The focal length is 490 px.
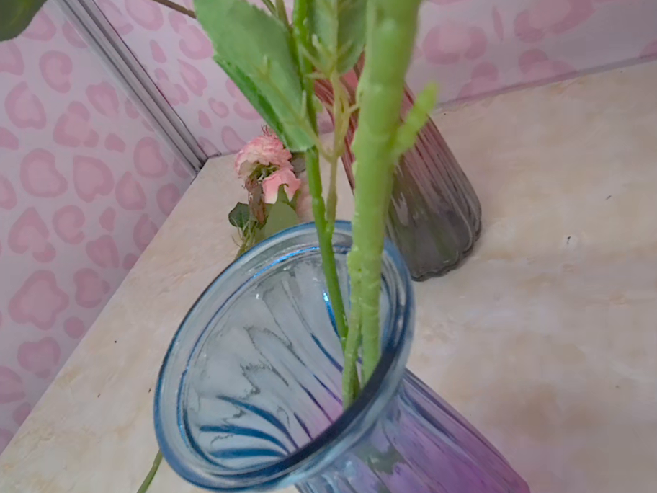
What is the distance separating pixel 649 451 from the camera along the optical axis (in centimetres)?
27.7

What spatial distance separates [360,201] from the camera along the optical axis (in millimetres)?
91

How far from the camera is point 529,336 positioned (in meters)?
0.36

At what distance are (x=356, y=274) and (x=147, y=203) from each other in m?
0.86

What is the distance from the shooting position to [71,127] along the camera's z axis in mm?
801

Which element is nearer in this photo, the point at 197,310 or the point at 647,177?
the point at 197,310

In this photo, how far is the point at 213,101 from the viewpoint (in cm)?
85.5

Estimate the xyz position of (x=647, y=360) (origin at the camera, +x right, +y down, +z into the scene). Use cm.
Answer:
(20.2, 7.0, 31.2)

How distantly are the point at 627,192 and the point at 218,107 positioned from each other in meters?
0.65

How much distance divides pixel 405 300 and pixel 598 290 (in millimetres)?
278

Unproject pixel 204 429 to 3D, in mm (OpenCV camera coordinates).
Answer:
(-44, 61, 162)

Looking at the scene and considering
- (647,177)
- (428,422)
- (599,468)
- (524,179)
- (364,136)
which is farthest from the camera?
(524,179)

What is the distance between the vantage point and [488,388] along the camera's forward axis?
0.35 meters

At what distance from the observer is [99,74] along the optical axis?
0.84 metres

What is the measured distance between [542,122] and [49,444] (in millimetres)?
670

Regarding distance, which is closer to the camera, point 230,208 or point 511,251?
point 511,251

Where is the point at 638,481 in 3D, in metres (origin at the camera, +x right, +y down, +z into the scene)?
(0.175, 0.125, 0.269)

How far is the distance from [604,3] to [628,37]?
4.2cm

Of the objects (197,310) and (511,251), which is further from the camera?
(511,251)

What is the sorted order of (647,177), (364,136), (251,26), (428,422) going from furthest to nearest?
(647,177)
(428,422)
(251,26)
(364,136)

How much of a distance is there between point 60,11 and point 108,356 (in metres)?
0.53

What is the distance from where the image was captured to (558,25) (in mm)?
548

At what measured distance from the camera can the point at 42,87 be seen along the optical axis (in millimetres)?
770
